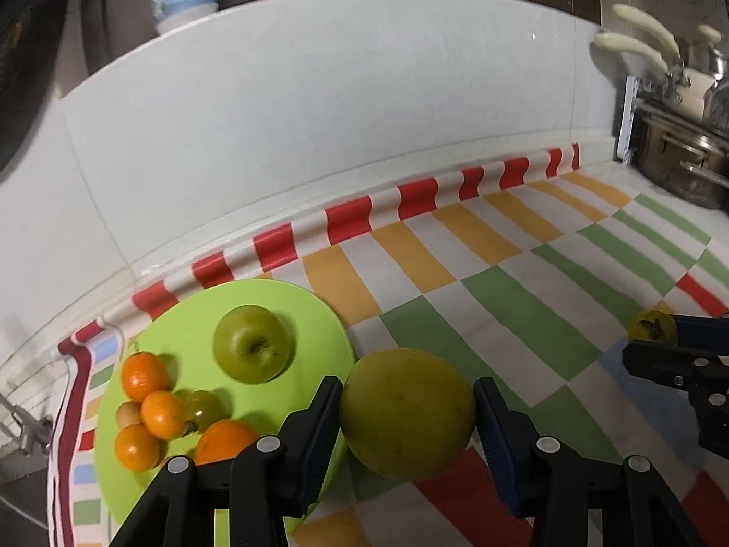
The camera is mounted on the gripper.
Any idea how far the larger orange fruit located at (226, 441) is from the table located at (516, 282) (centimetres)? ~22.4 centimetres
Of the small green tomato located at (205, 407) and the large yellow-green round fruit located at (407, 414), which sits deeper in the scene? the small green tomato
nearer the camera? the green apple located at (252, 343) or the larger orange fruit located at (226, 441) the larger orange fruit
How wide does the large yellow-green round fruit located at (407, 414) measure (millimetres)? ~45 millimetres
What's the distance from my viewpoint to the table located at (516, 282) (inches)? ~9.5 inches
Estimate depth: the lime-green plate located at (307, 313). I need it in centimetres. ~21.4 centimetres
